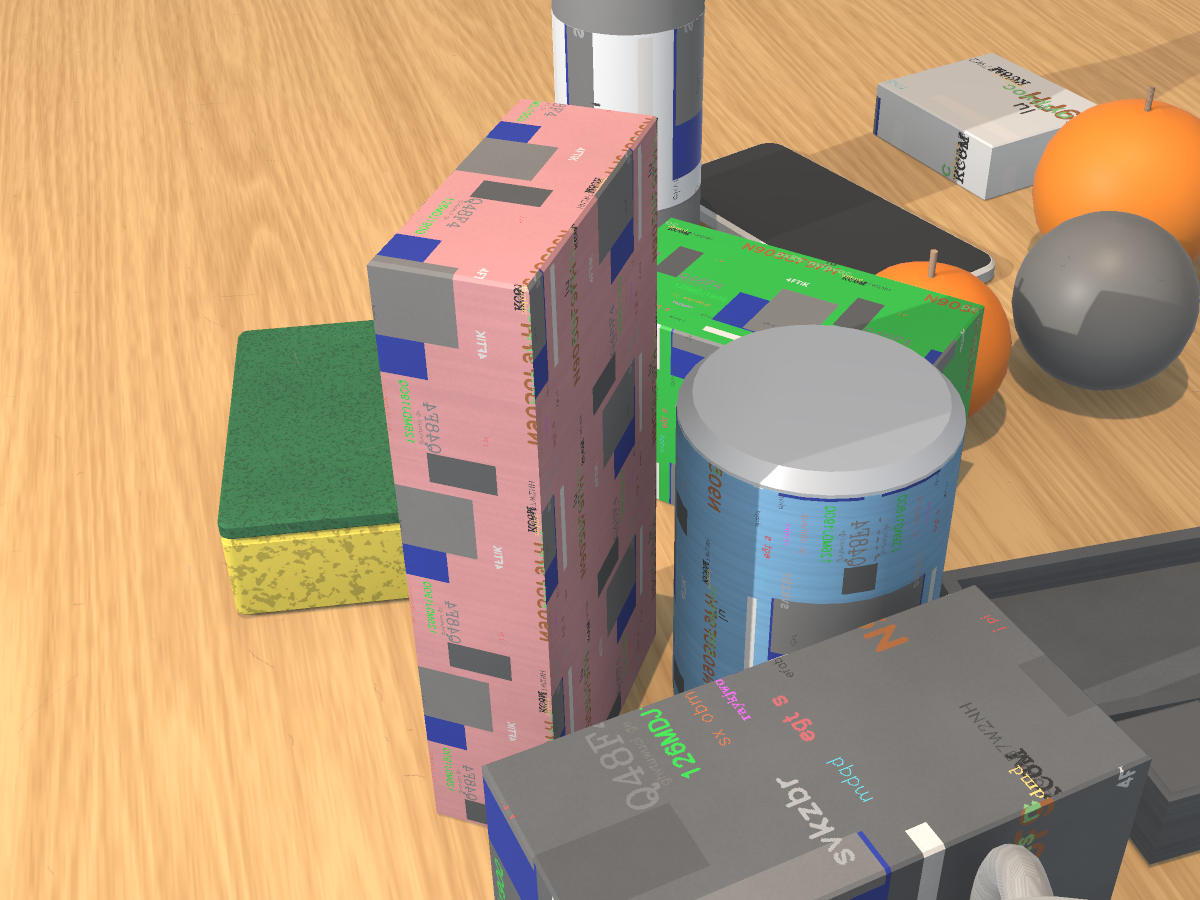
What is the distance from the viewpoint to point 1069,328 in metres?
0.543

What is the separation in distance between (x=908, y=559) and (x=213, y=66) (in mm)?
601

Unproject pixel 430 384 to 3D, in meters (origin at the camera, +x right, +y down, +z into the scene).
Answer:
(-0.037, -0.014, 0.329)

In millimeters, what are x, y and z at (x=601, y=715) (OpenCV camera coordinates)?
(0, 75, 428)

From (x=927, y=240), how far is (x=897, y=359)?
0.273 metres

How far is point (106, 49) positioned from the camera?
87.0 centimetres

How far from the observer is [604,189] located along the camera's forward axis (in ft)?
1.119

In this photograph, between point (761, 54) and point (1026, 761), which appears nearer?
point (1026, 761)

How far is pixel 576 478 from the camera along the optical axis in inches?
14.25

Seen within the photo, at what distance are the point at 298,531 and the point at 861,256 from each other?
293 mm

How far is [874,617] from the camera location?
38.9cm

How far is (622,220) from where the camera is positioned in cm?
35.9

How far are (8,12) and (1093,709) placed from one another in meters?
0.810

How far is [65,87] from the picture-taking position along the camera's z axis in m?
0.828

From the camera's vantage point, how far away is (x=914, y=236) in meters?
0.661

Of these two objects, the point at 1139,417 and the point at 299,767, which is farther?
the point at 1139,417

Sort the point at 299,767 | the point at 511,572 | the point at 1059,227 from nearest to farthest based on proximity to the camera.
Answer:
the point at 511,572 → the point at 299,767 → the point at 1059,227
